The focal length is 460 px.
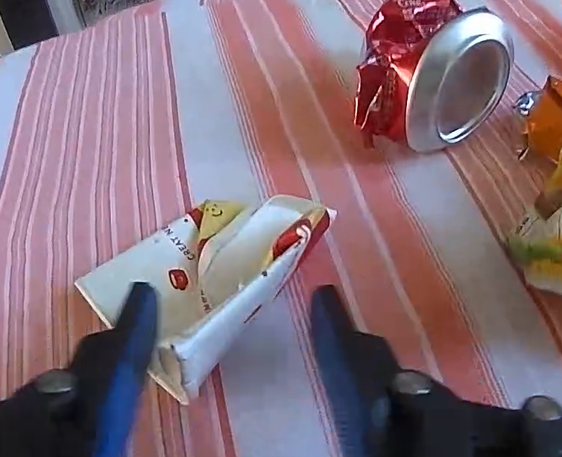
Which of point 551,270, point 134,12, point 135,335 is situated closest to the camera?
point 135,335

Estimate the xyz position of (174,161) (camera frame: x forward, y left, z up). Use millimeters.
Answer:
(185, 44, 28)

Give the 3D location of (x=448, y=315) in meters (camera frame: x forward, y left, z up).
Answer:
(0.142, -0.055, -0.030)

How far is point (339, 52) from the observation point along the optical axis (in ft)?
0.74

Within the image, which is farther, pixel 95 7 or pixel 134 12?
pixel 95 7

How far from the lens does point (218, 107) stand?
203mm

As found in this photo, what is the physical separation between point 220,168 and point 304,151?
3.5 cm

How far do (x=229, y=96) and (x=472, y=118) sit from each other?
0.371ft

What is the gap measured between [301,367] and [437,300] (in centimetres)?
5.0

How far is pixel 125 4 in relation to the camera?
770mm

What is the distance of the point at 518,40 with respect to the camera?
231 millimetres

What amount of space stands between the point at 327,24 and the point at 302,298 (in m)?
0.17

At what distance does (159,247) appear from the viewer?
5.77 inches

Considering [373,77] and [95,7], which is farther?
[95,7]

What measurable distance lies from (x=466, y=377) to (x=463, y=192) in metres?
0.07

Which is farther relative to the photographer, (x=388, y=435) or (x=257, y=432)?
(x=257, y=432)

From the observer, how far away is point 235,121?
0.646 ft

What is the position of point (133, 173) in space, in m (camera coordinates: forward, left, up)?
(0.182, 0.061, 0.022)

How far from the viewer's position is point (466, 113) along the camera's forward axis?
177 mm

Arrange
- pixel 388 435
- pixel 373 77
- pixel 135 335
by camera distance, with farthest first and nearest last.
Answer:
pixel 373 77 → pixel 135 335 → pixel 388 435

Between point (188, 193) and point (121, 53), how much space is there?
11.6 cm

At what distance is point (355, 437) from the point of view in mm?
81

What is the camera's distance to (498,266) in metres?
0.15
